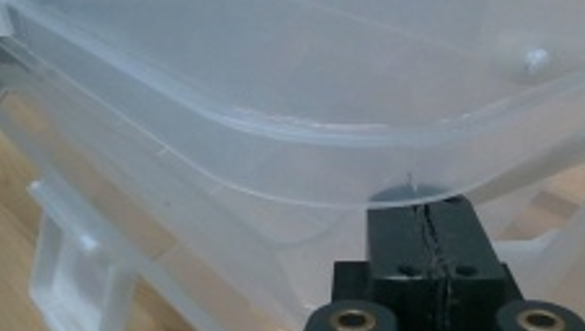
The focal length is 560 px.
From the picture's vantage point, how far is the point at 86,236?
0.707 ft

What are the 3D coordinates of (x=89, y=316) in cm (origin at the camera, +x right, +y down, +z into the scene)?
(-7.8, 5.9, 22.9)

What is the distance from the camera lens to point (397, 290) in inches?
3.16

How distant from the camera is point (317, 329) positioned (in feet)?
0.232

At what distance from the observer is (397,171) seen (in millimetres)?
109

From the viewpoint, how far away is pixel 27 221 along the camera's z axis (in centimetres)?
40.3

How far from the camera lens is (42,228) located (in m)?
0.256

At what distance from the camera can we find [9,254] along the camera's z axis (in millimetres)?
381

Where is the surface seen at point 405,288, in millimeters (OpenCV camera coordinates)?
(16, 18, 80)

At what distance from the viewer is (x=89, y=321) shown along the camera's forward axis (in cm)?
22.8

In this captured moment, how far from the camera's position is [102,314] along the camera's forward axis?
0.218 metres
